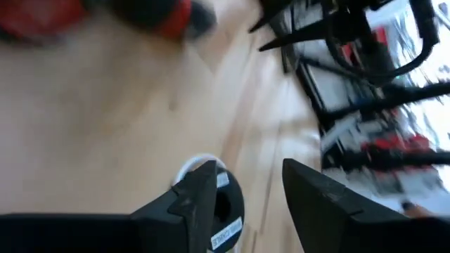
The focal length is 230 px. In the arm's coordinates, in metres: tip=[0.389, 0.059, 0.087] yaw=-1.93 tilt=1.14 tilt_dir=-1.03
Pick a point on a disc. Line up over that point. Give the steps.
Disc: pixel (226, 206)
Spot straight below the gripper: (132, 190)
Error right in the image: about 0.069 m
Error up in the image: about -0.007 m
Image right, in the arm's axes = (cos(yaw), sin(yaw)) = (cos(-1.93), sin(-1.93)) = (-0.352, -0.936)
Image up, in the arm's axes = (-sin(yaw), cos(yaw)) = (0.936, -0.352)
Move = error right * image right + error up * image up = 0.069 * (-0.352, -0.936) + (-0.007) * (0.936, -0.352) = (-0.031, -0.062) m
Target = tip + move = (0.389, 0.059) + (-0.031, -0.062) = (0.358, -0.003) m
Distance to move = sqrt((-0.031)^2 + (-0.062)^2) = 0.069 m
Lined up before the move (within 0.02 m)? 0.069 >= 0.02, so no
